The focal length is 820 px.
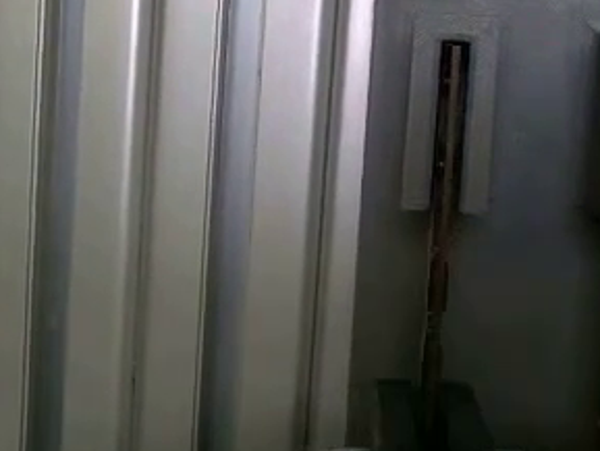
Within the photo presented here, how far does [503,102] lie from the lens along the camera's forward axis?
0.512 ft

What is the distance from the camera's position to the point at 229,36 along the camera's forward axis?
17.0cm

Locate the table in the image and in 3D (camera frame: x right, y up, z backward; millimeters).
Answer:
(9, 169), at (-62, 12, -181)

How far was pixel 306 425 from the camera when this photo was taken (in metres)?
0.179

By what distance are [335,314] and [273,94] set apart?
4.8 centimetres

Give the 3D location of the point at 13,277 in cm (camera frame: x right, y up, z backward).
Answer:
(-6.2, -1.1, -18.5)

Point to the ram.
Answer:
(439, 258)

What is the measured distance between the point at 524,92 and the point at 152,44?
0.077m

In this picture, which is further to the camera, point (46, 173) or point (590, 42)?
point (46, 173)

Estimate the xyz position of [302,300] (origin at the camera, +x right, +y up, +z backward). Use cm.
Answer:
(0.1, -1.5, -17.5)

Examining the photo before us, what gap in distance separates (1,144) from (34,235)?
0.021m

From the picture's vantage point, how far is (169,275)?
179mm

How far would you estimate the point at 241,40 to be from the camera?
169mm

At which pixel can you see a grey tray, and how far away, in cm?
(528, 354), 16.4 cm

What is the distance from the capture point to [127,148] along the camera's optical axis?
0.176 metres

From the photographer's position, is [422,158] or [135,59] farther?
[135,59]

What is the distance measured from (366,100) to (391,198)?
2.1cm

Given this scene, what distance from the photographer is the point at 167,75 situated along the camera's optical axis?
17.3 cm

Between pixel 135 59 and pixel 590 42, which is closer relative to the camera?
pixel 590 42

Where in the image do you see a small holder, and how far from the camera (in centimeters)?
(451, 121), 14.4 centimeters

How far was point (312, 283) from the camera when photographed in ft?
0.572
